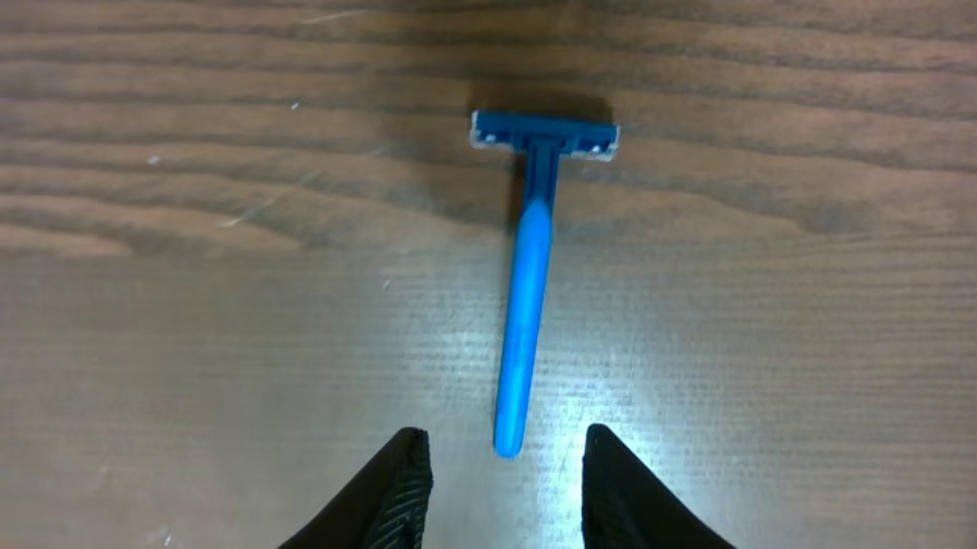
lateral correction for the blue plastic razor at pixel (547, 138)	right
the blue plastic razor at pixel (547, 138) approach-axis distance ahead of gripper	7.2 centimeters
